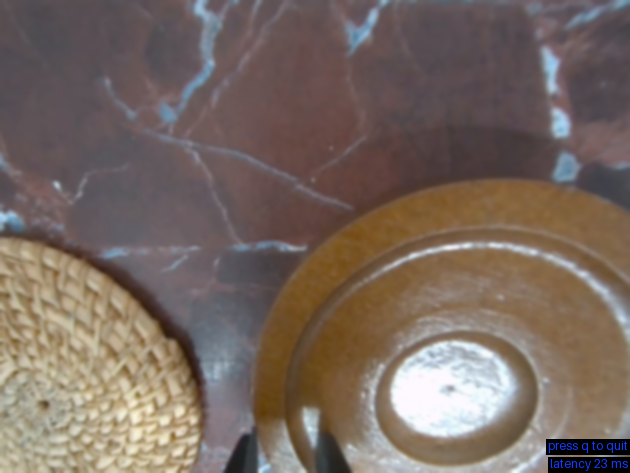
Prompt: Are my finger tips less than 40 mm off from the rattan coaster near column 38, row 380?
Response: no

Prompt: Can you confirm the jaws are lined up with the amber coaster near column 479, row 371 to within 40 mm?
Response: no

